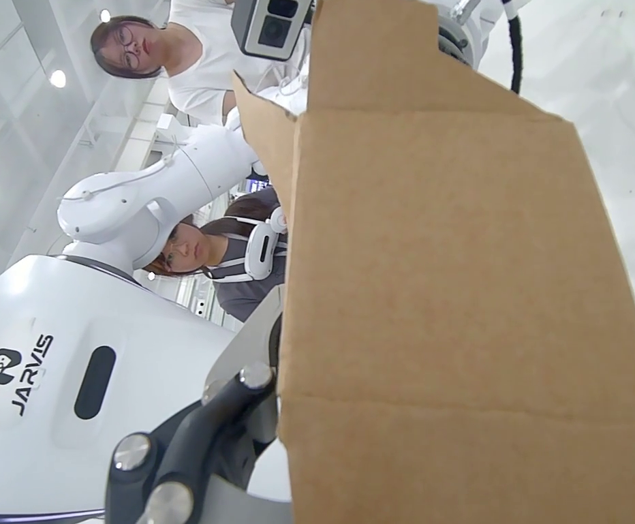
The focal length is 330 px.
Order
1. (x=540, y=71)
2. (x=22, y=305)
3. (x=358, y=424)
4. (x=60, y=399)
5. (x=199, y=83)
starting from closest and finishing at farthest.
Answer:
(x=358, y=424) < (x=60, y=399) < (x=22, y=305) < (x=540, y=71) < (x=199, y=83)

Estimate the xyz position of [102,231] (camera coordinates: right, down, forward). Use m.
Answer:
(-0.294, -0.042, 0.426)

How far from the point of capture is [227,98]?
1037 mm

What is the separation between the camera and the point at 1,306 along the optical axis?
30.1 centimetres

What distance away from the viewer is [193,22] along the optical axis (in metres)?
0.979

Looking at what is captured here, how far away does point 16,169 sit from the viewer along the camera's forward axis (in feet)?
12.899

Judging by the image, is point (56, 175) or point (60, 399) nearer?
point (60, 399)

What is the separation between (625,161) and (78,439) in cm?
53.9

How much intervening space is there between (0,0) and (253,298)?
17.381 ft

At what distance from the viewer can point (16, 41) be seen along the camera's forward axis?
3681mm

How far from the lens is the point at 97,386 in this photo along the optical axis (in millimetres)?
295

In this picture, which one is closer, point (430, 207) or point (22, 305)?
point (430, 207)

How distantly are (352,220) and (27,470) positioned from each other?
0.369m

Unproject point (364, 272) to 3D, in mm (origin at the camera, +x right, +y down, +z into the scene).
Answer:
(9, 2, 62)

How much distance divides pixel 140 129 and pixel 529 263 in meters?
6.891

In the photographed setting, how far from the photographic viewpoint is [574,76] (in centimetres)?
31.9

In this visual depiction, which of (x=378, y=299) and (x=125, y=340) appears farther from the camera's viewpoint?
(x=125, y=340)

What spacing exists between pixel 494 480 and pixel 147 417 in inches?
14.19

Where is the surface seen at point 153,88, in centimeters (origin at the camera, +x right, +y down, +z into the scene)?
(-307.3, -322.9, 599.2)

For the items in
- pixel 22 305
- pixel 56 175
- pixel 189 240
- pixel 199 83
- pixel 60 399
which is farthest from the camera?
pixel 56 175

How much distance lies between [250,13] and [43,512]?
432 millimetres

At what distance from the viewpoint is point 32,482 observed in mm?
247

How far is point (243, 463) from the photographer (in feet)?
0.231
